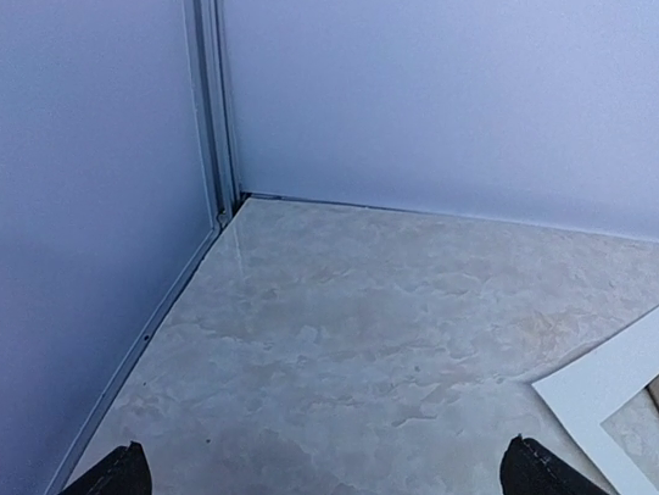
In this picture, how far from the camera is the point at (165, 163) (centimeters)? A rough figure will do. 38 cm.
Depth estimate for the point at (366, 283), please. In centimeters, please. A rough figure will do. 36 cm.
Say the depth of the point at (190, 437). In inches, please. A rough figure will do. 9 in.
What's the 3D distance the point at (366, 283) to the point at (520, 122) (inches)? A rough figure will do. 9 in.
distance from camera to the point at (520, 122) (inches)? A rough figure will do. 16 in.
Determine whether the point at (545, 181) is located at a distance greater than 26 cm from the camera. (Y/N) Y.
